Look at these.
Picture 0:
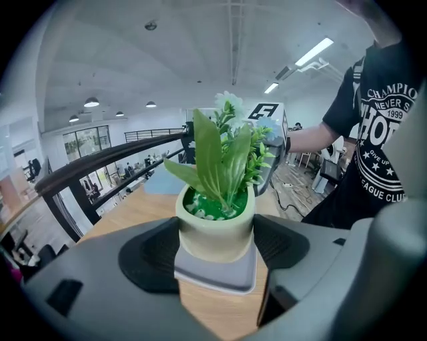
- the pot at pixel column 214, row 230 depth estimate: 7 centimetres
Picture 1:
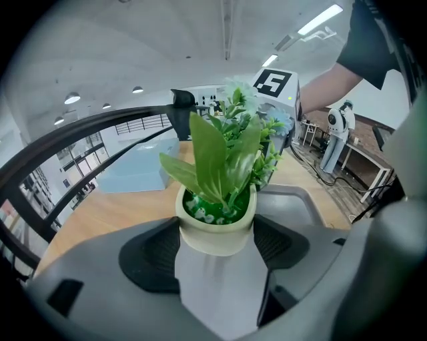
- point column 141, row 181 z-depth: 24 centimetres
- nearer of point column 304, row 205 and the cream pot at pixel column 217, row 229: The cream pot at pixel column 217, row 229
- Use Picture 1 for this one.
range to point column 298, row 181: 26 centimetres
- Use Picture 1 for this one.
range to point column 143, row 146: 40 centimetres
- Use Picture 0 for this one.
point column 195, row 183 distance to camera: 9 centimetres
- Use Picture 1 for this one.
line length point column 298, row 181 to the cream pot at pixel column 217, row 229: 32 centimetres
